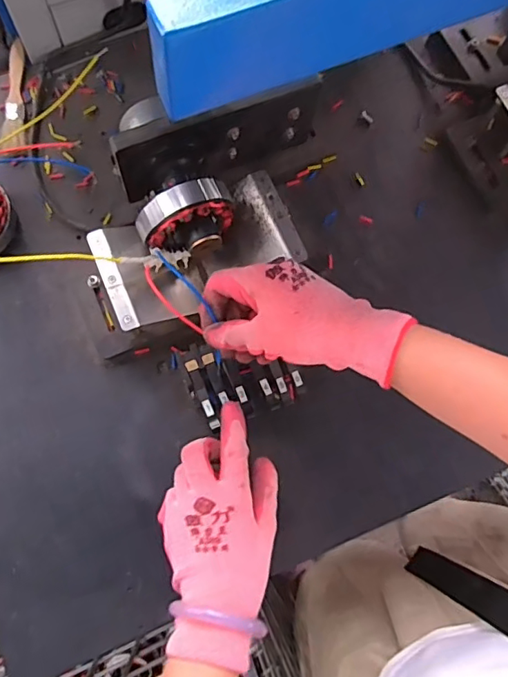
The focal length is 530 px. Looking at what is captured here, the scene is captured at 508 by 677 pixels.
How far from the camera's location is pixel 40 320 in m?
0.517

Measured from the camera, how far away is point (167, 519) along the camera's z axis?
1.350ft

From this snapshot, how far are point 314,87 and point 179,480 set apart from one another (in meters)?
0.357

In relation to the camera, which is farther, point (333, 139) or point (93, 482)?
point (333, 139)

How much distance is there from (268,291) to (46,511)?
0.960ft

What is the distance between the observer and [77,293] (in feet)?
1.709

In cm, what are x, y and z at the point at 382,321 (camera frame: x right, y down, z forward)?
(7.8, -1.1, 33.4)

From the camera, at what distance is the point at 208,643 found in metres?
0.363

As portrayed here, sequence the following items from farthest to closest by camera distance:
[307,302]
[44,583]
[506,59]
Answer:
[506,59]
[44,583]
[307,302]

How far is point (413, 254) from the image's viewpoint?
558mm

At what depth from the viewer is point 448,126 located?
0.589 metres

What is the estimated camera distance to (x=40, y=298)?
0.519 meters

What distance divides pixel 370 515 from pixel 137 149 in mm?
382

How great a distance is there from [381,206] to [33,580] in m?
0.493

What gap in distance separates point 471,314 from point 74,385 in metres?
0.398

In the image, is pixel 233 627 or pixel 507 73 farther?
pixel 507 73

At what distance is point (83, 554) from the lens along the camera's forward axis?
1.544ft

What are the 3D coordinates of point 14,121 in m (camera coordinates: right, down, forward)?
(-0.264, -0.239, 0.557)

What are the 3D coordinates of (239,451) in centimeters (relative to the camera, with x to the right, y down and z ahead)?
(-1.2, 8.7, 41.9)

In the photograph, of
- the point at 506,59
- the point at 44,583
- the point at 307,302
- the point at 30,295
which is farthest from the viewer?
the point at 506,59

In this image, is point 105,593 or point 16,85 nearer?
point 105,593

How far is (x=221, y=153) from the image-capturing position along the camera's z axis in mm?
490

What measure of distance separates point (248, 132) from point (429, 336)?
0.266 metres
